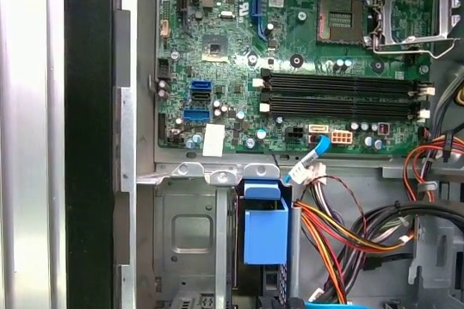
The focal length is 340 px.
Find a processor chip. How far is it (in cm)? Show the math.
Position in the image: (339, 13)
Endpoints: (317, 19), (362, 20)
Apparent size = sqrt((362 - 317)^2 + (20 - 19)^2) = 45 px
True size ≈ 4.0 cm
Depth = focal length * true size / apparent size = 340 * 4.0 / 45 = 30.2 cm
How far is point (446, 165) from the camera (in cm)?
29.0
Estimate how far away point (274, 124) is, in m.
0.298
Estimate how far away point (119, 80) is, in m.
0.142
